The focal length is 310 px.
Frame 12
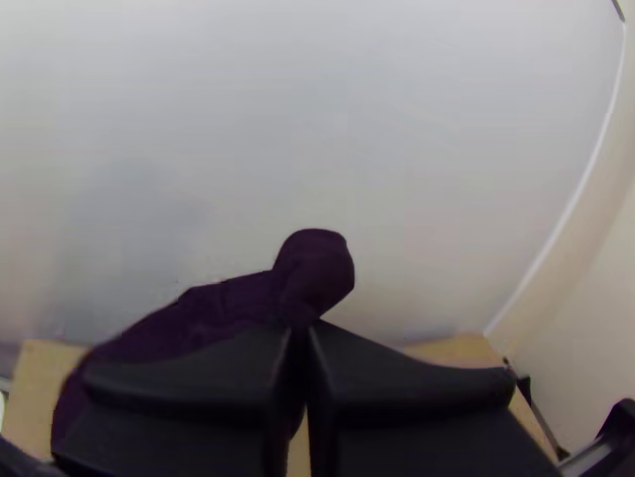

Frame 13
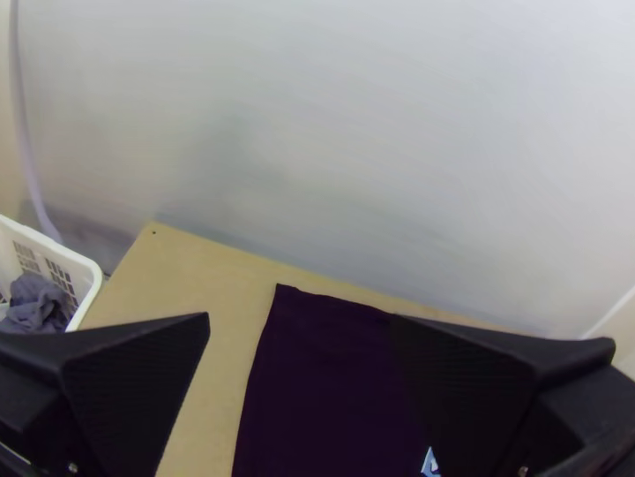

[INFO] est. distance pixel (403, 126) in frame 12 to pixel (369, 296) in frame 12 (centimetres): 38.6
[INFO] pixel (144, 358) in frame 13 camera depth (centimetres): 6.1
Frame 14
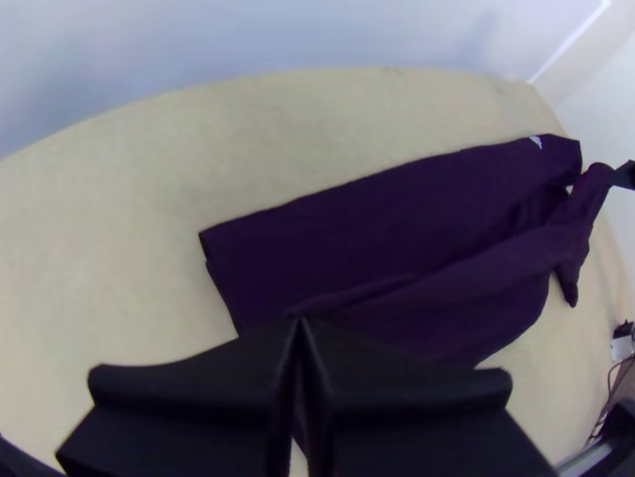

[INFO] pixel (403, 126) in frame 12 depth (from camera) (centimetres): 46.6
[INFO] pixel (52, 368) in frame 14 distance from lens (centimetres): 16.1
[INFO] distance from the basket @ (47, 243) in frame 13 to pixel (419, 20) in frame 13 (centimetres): 73.4
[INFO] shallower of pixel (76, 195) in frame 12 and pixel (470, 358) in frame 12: pixel (76, 195) in frame 12
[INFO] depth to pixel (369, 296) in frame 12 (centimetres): 68.7
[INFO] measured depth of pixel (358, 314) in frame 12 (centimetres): 71.3
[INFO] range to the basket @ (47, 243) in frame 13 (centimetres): 41.0
